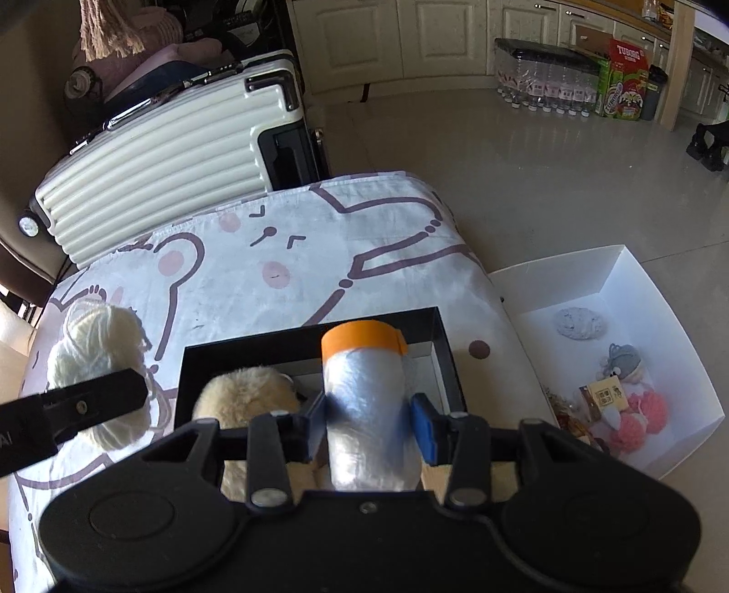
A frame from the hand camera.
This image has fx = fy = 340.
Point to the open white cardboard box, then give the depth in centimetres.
x=638, y=292, 37 centimeters
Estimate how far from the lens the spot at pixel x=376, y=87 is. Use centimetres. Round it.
~113 centimeters.
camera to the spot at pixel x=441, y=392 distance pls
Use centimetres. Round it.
~25 centimeters.
